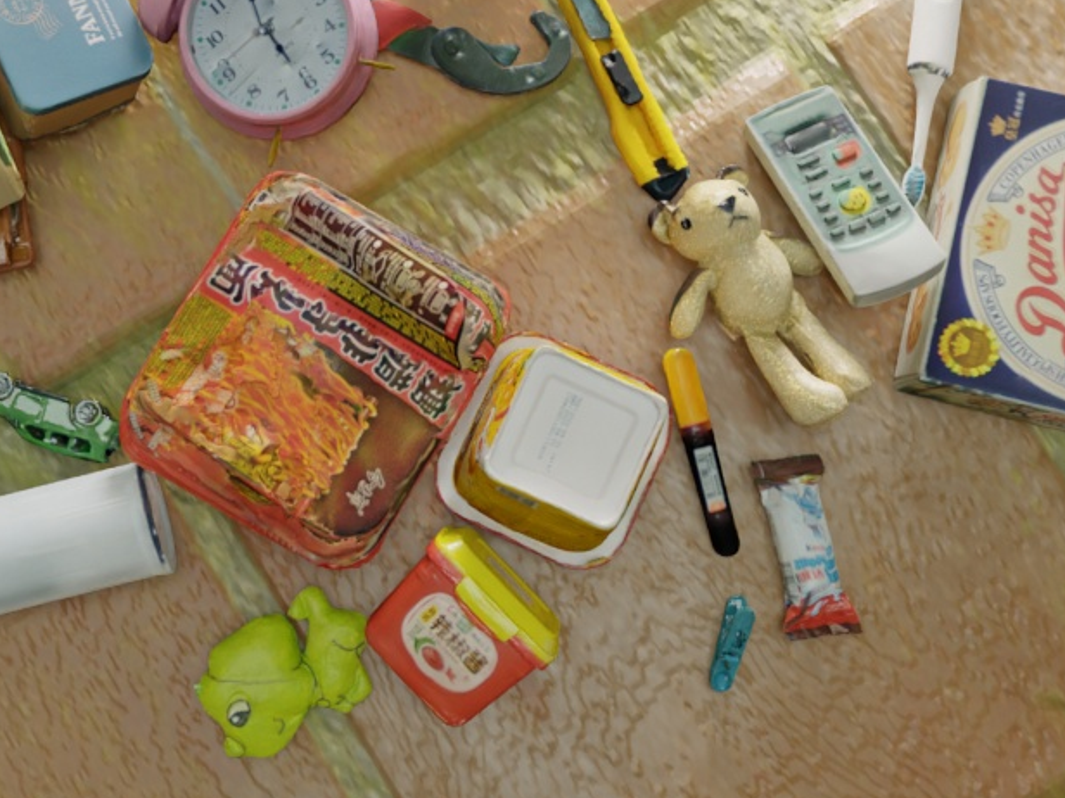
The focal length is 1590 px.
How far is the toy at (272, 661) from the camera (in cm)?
89.6
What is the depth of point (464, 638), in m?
0.83
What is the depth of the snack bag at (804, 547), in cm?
89.6
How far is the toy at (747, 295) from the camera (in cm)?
89.1
